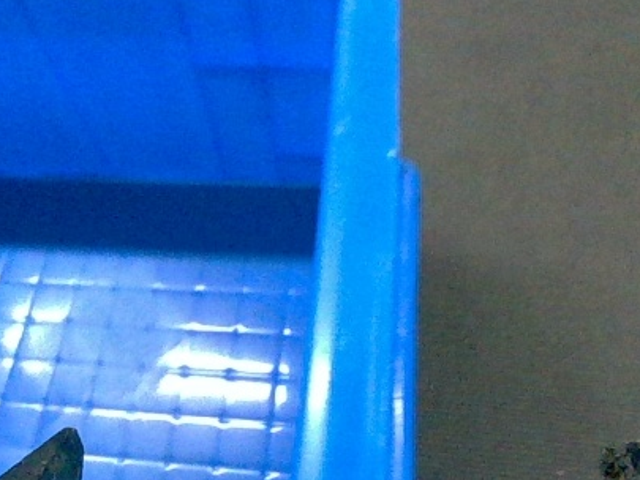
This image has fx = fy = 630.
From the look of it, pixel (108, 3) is 24.2 cm from the camera.
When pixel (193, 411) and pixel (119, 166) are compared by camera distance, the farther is pixel (119, 166).
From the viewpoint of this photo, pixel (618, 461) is 9.8 cm away.
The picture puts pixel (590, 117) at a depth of 36.9 cm.
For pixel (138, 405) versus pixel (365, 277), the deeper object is pixel (138, 405).
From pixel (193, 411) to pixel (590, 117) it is 26.7 cm.
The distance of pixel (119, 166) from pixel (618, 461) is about 28.5 cm.
